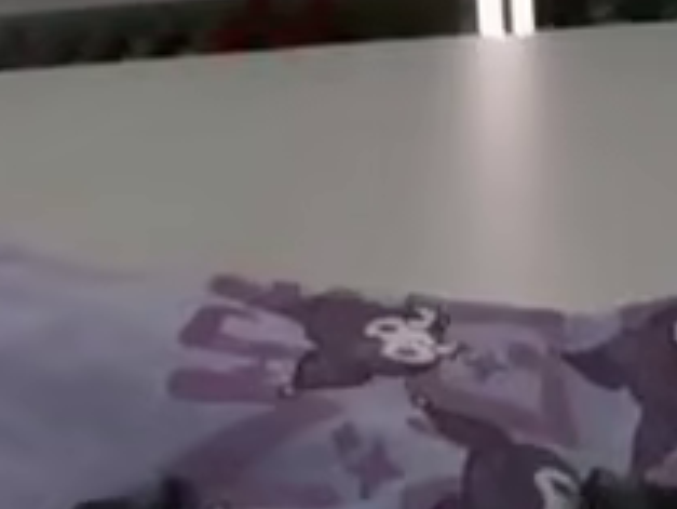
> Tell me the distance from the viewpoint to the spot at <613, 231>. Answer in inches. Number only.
13.7
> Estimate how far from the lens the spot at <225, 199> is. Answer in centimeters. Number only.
41.3
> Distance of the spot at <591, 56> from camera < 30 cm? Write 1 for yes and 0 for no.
0
